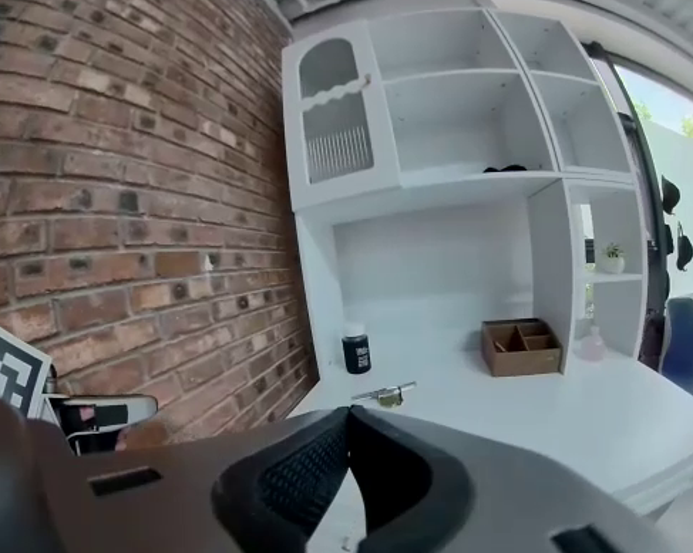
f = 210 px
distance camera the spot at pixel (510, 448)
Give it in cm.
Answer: 5 cm
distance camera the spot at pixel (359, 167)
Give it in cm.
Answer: 51 cm
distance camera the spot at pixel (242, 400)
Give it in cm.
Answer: 46 cm
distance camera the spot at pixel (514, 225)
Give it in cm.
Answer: 67 cm
